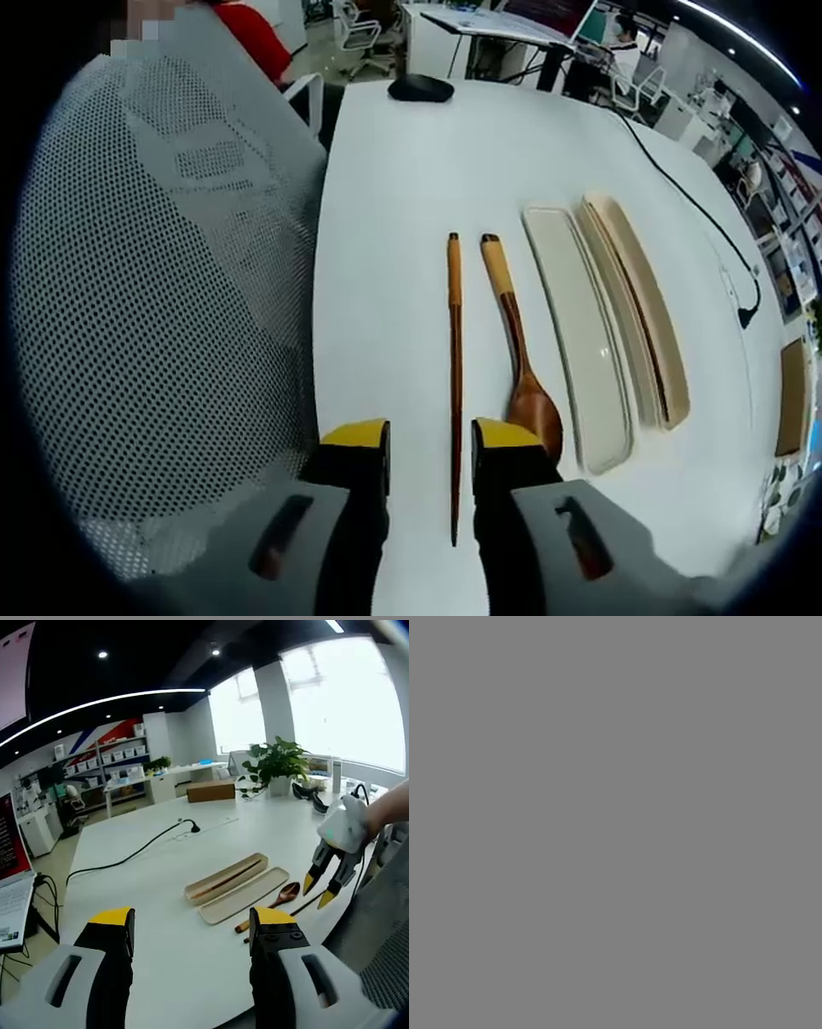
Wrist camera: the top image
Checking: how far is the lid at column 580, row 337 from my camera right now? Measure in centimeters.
18.8 cm.

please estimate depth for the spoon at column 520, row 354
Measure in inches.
6.9 in.

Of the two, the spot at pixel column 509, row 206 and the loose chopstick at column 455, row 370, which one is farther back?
The spot at pixel column 509, row 206.

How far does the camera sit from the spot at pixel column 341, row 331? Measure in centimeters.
18.1 cm.

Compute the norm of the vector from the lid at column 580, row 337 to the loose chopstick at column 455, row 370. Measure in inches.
4.1 in.

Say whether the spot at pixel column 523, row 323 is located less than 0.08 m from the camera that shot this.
No.

